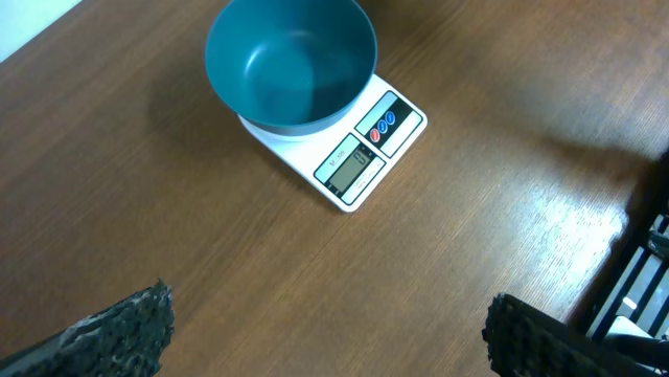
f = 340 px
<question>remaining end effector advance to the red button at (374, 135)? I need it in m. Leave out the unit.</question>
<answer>0.314</answer>
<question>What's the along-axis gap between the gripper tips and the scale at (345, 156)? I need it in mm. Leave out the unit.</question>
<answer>296</answer>
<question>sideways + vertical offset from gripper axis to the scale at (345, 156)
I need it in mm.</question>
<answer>12 right, 66 down</answer>
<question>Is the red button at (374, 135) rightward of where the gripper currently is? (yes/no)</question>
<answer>Yes</answer>
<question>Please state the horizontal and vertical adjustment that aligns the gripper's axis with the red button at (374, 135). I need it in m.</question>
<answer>0.046 right, 0.046 down</answer>
